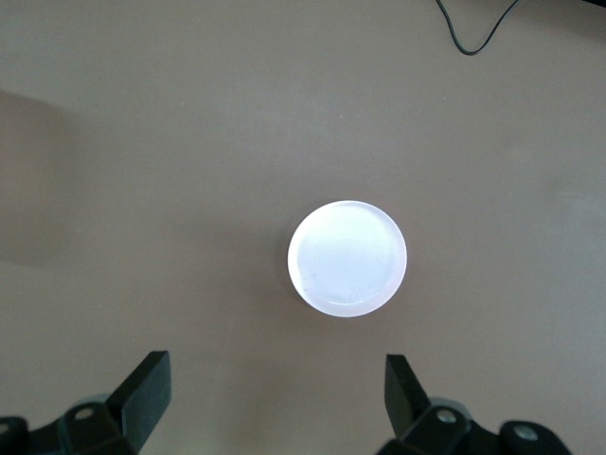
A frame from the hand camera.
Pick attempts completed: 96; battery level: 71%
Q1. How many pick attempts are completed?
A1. 96 pick attempts

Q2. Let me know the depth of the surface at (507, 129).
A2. 0.562 m

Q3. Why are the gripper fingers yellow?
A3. They're black, not yellow.

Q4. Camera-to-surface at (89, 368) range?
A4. 0.608 m

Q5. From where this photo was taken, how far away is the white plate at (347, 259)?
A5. 0.582 m

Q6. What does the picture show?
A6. A round white object, like a plate or lid, lies on a plain greyish surface, with black gripper fingers at the bottom and a dark cable at the top.

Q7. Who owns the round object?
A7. I can't tell who owns it from a photo.

